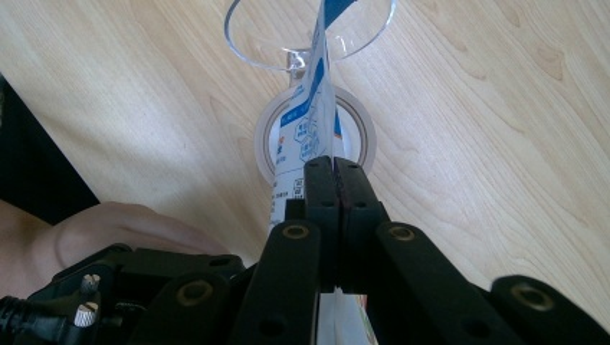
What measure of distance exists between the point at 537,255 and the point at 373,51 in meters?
0.256

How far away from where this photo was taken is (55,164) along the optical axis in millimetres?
293

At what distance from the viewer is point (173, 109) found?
0.287m

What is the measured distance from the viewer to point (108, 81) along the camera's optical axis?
284 mm

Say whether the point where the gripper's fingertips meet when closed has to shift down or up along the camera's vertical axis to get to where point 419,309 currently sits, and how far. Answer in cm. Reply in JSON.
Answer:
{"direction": "down", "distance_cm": 1.7}

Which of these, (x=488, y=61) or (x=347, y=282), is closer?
(x=347, y=282)

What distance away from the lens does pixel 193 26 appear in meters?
0.286

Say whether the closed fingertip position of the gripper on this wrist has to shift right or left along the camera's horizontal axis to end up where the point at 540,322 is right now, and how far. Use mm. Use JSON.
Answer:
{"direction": "right", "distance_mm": 30}

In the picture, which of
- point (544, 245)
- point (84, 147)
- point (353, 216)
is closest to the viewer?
point (353, 216)

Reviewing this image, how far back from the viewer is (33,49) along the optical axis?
0.281m

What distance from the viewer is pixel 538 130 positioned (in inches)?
11.88

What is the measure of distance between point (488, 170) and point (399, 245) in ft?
0.913

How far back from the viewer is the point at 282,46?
0.290 meters

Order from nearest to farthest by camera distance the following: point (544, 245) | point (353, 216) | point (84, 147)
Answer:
point (353, 216) → point (84, 147) → point (544, 245)

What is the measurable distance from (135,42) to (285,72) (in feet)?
0.457

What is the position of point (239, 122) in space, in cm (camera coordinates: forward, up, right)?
(29.0, 4.6, -6.0)

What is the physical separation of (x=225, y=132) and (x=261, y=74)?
0.210 ft

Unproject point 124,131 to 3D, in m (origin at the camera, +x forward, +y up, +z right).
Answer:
(0.286, 0.038, -0.165)

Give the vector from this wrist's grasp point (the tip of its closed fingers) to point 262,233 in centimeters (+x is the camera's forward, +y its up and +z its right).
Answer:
(18.1, -5.1, -4.8)

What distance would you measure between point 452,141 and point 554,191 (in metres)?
0.114

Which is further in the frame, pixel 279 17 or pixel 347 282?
pixel 279 17

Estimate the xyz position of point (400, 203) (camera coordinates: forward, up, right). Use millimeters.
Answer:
(298, -30, 92)

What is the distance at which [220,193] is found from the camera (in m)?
0.290

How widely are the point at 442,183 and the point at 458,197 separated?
2.1 cm

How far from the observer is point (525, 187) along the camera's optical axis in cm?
30.3

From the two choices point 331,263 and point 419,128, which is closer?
point 331,263

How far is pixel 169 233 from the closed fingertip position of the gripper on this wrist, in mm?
111
